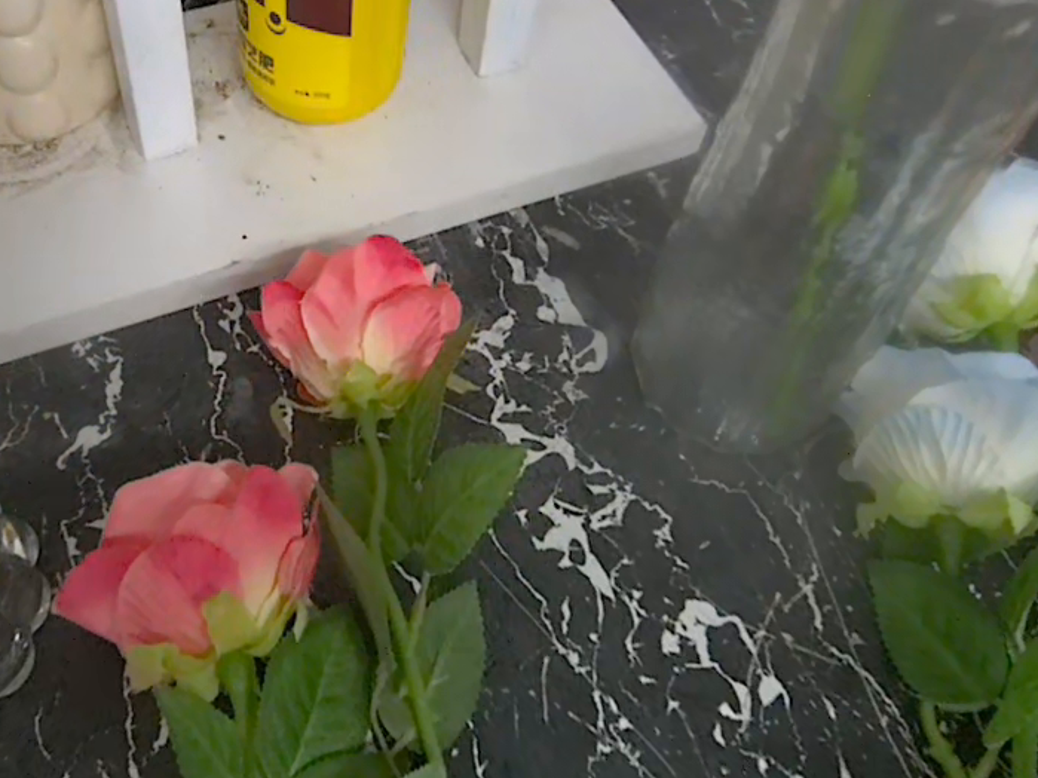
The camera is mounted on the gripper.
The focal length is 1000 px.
**Is the pink rose at (189, 588)'s width under 4.5 cm?**
No

